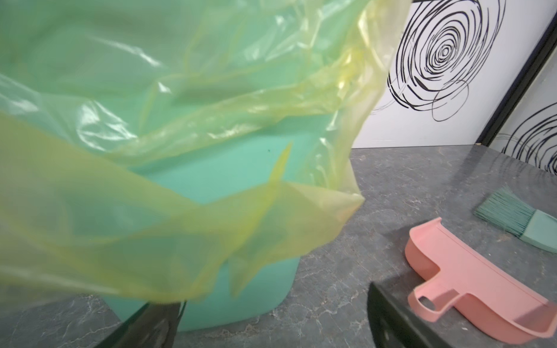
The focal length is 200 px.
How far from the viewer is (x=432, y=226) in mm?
324

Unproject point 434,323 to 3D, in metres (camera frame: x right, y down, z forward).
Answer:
(0.170, 0.152, 0.218)

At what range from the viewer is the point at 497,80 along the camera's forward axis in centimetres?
63.4

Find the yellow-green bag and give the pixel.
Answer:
(175, 213)

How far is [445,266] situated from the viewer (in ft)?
0.904

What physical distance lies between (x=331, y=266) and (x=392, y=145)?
0.537 meters

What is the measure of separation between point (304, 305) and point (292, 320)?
0.068ft

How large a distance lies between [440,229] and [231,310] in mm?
342

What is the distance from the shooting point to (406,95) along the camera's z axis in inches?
23.35

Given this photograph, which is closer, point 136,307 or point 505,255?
point 136,307

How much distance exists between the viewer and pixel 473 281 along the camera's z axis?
0.865 ft

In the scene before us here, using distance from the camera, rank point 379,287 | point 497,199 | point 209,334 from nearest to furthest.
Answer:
point 379,287
point 209,334
point 497,199

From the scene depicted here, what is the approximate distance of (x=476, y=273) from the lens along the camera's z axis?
274mm

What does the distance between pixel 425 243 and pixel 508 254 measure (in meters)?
0.128

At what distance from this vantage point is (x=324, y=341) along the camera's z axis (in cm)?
19.3

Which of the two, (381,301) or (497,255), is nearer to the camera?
(381,301)

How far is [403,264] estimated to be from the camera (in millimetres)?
276

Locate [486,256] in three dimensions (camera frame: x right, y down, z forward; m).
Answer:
(0.309, 0.115, 0.301)
